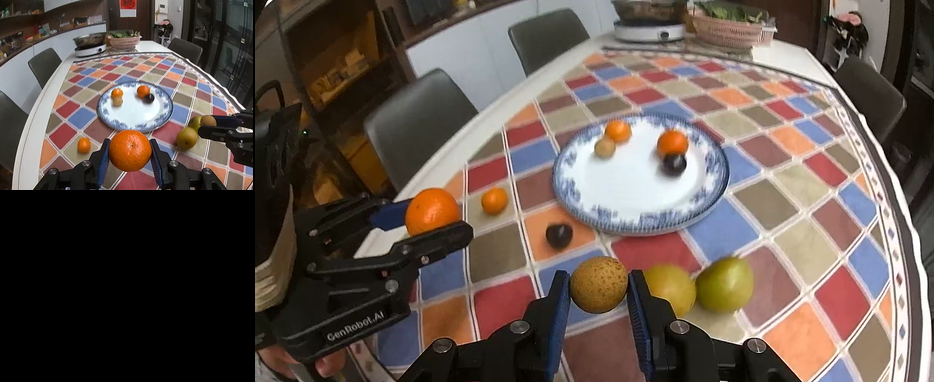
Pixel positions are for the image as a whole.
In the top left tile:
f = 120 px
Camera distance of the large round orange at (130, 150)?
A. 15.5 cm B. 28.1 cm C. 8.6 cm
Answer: C
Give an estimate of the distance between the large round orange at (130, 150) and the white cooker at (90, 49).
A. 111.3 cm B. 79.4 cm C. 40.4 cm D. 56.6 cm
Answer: B
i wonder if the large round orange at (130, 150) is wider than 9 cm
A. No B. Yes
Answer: A
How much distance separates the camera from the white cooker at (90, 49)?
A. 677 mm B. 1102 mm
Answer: A
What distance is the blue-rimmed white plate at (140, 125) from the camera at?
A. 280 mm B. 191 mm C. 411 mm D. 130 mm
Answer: A
